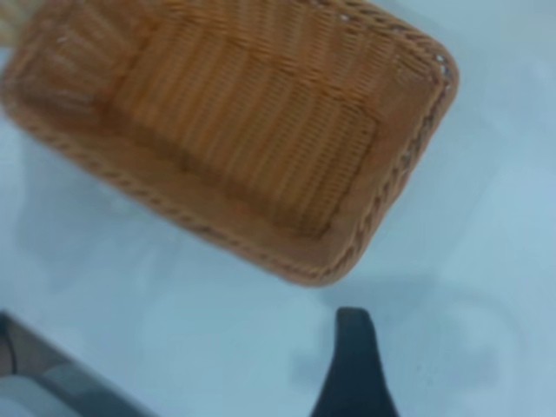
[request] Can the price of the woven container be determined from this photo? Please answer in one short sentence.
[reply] No, the photo does not show what the woven container cost.
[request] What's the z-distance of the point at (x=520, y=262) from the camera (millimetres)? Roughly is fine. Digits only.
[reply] 433
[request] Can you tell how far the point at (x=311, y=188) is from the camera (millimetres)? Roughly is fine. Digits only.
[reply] 441
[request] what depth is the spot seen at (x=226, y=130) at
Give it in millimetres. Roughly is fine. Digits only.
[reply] 454
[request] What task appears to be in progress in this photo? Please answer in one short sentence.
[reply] The camera appears to be positioned over a table, possibly to place something in or pick up a container, but the exact task is unclear.
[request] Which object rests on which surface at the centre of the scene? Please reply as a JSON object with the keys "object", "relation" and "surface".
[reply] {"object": "brown woven basket", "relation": "on", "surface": "white surface"}
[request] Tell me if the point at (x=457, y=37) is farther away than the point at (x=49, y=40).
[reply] Yes
